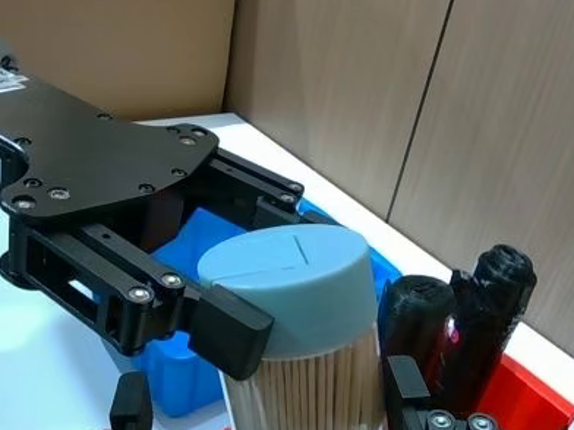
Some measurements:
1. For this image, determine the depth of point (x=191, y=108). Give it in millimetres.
954
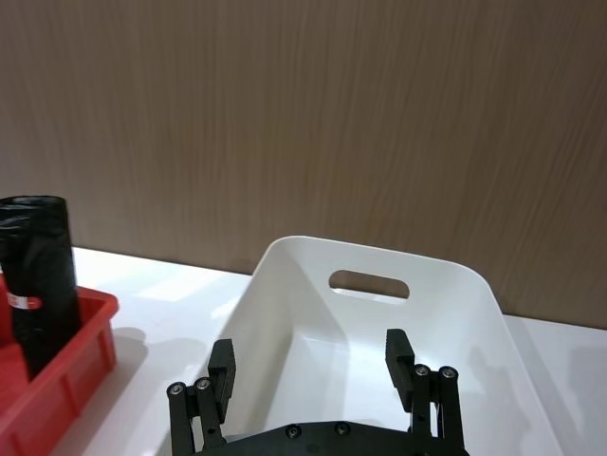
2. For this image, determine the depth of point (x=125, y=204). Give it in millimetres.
476
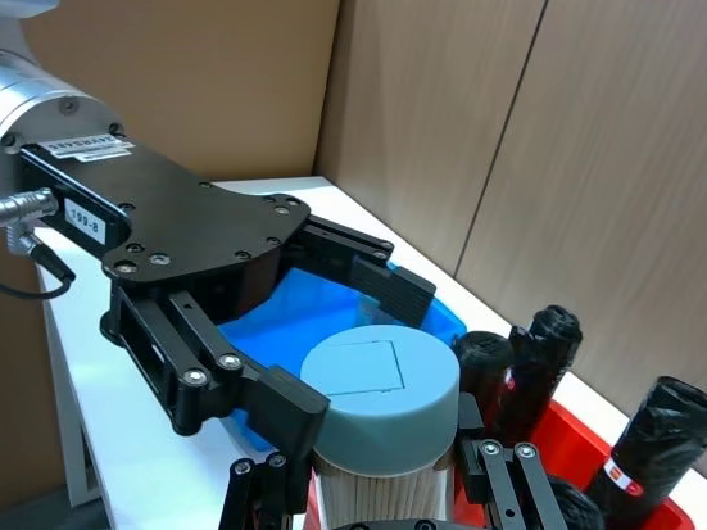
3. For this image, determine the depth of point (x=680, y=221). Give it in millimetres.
477
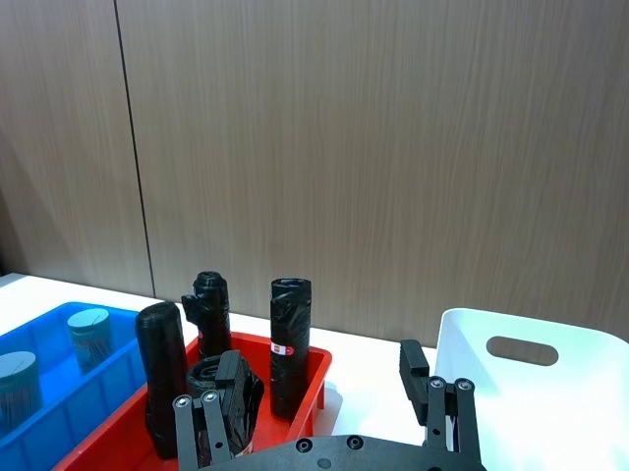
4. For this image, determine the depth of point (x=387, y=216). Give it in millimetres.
557
